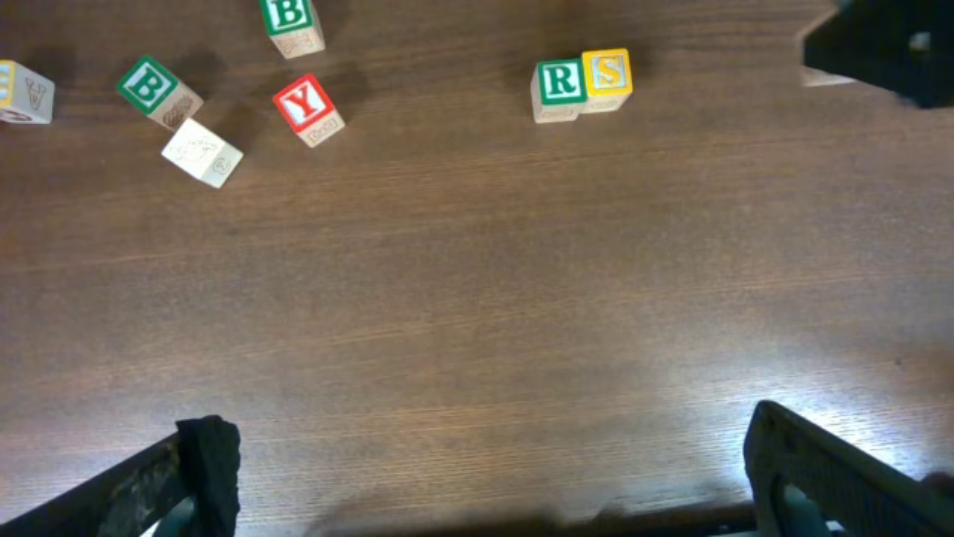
1. how much further does the gripper need to advance to be level with the yellow-faced wooden cube @ (607,73)
A rough figure will do.
27 centimeters
2. How far are the fingers' ends from the red-edged cube @ (303,102)? A rough figure will do.
28 centimeters
3. What lateral and vertical jog brings the TCP onto the line toward the yellow-faced wooden cube @ (607,73)? A rough figure will do.
right by 8 centimeters and up by 5 centimeters
